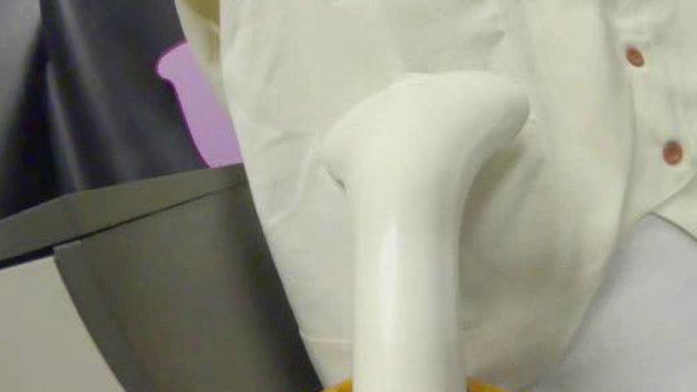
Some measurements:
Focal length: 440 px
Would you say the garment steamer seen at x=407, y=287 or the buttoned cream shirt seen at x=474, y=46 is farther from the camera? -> I'd go with the buttoned cream shirt.
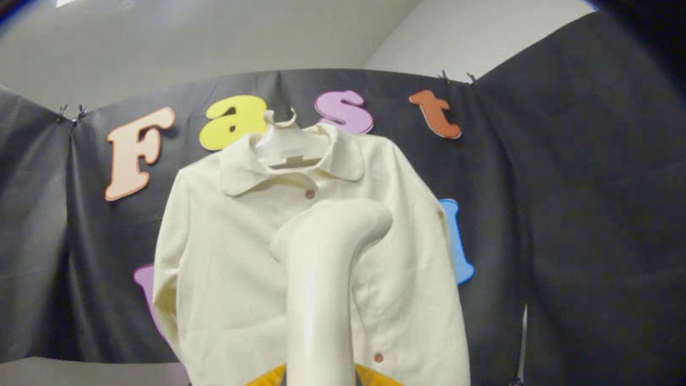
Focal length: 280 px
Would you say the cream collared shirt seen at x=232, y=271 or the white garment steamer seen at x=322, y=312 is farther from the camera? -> I'd go with the cream collared shirt.
